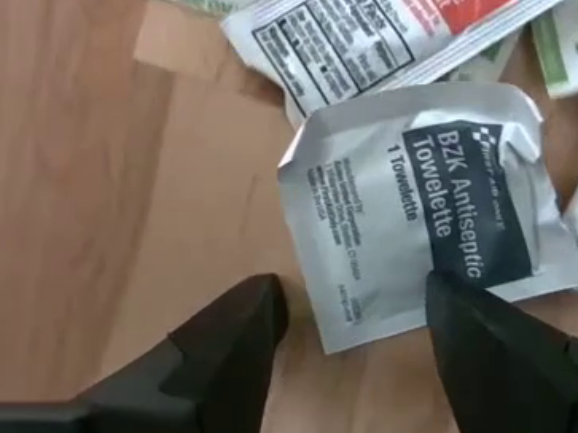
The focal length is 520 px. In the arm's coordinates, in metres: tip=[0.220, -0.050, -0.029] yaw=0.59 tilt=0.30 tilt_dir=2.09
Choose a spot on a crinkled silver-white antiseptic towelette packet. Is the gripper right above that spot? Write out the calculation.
Crinkled silver-white antiseptic towelette packet: pixel (427, 206)
Spot straight below the gripper: (356, 299)
Offset right in the image ≈ 0.009 m
Offset up in the image ≈ 0.021 m
Image right, in the arm's axes = (cos(yaw), sin(yaw)) = (cos(0.59), sin(0.59)) = (0.831, 0.556)
Image up, in the arm's axes = (-sin(yaw), cos(yaw)) = (-0.556, 0.831)
Move = offset right * image right + offset up * image up = 0.009 * (0.831, 0.556) + 0.021 * (-0.556, 0.831) = (-0.004, 0.022) m
New position = tip + move = (0.220, -0.050) + (-0.004, 0.022) = (0.216, -0.028) m
Length of the move = sqrt((-0.004)^2 + 0.022^2) = 0.022 m
Lined up (within 0.02 m)? 0.022 >= 0.02, so no
